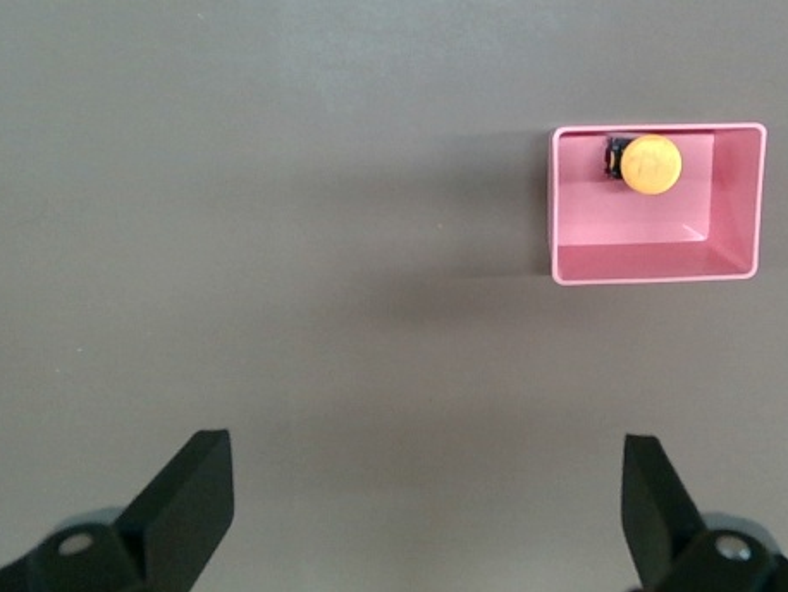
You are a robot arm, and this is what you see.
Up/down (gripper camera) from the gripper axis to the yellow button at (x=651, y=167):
up
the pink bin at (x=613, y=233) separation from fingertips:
38.2 centimeters
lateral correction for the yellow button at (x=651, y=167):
right: 12.6 centimeters
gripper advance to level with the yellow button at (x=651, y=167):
27.7 centimeters
